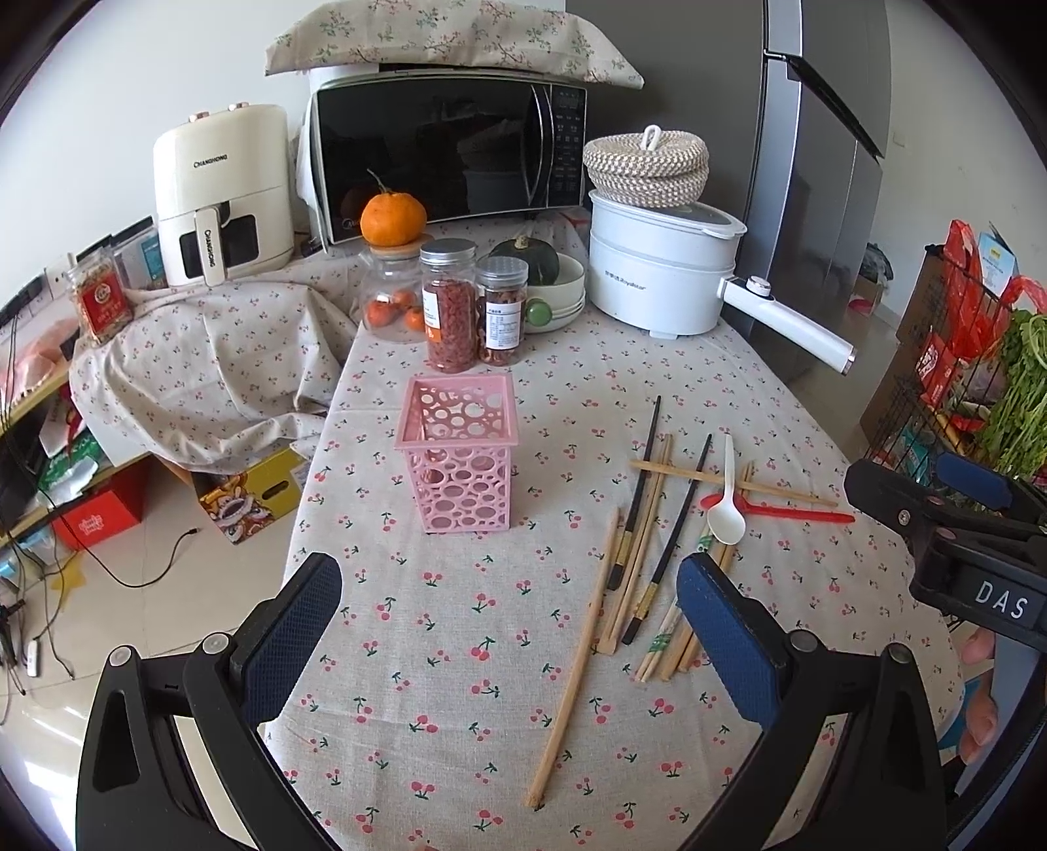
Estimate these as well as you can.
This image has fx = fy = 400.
Looking at this photo, what's the depth of the long bamboo chopstick at pixel (583, 648)?
The camera is 23.9 cm from the long bamboo chopstick at pixel (583, 648).
how far apart the pink perforated basket at pixel (466, 476) and the long bamboo chopstick at pixel (583, 648)
Estimated: 14.1 cm.
How wide should I open the fingers to get around the pink perforated basket?
I'd estimate 6.7 cm.
